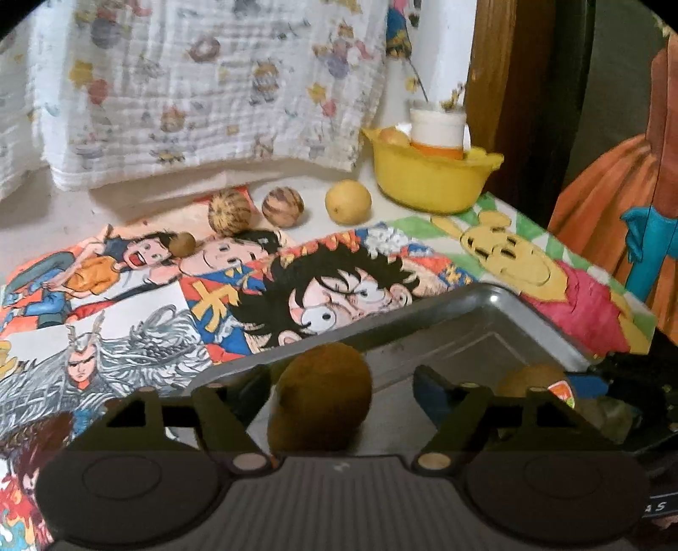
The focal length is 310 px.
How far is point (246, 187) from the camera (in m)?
0.412
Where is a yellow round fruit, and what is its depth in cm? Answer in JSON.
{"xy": [347, 199], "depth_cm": 36.6}
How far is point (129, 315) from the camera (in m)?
0.230
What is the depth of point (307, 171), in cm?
45.8
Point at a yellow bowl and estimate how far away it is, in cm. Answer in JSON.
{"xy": [418, 180], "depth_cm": 39.6}
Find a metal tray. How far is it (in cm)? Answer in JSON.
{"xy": [476, 332], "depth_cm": 25.3}
